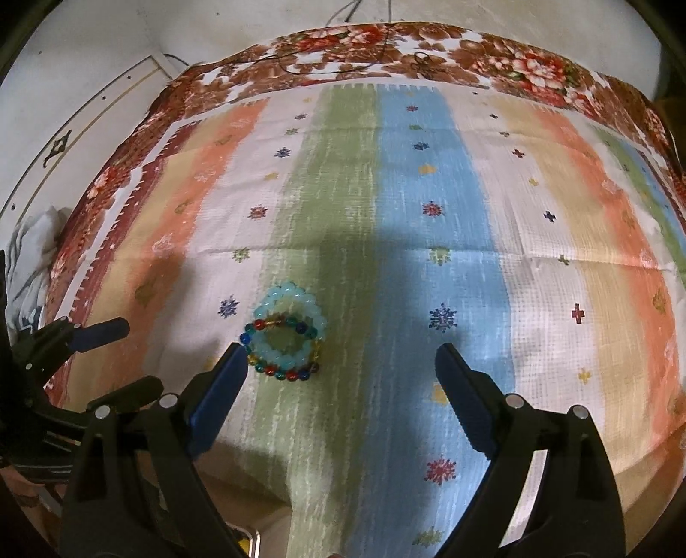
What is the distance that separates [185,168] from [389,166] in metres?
0.346

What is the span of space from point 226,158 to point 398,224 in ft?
0.969

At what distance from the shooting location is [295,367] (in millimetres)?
195

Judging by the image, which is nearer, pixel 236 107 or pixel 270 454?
pixel 270 454

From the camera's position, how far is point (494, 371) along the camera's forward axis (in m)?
0.170

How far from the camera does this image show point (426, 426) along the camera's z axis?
0.525ft

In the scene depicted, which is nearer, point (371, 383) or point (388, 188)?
point (371, 383)

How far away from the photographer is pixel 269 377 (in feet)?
0.644

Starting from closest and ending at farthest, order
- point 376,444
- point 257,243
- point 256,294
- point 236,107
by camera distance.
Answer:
point 376,444, point 256,294, point 257,243, point 236,107

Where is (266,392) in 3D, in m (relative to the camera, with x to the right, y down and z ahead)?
(-0.062, 0.092, 0.191)

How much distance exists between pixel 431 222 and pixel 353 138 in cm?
18.2

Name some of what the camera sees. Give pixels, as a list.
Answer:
- bracelets (285,339)

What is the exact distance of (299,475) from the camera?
154 mm

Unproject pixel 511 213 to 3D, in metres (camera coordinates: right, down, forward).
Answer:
(0.181, -0.069, 0.235)

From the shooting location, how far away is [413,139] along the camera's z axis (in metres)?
0.317

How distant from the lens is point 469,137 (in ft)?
1.010

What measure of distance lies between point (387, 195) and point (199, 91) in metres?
0.754

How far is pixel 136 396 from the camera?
0.103 m
